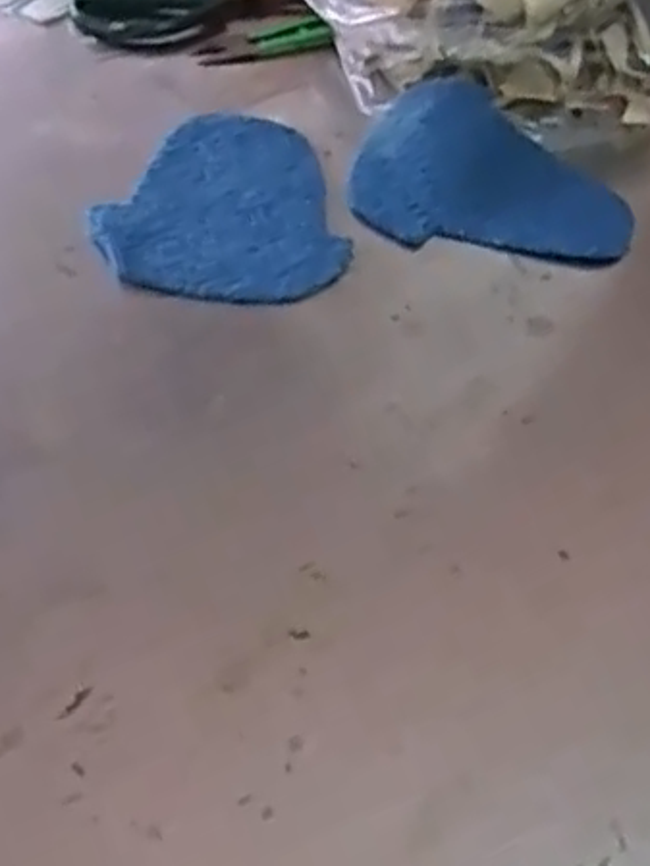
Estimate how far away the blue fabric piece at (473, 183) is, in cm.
61.6
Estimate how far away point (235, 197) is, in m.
0.581
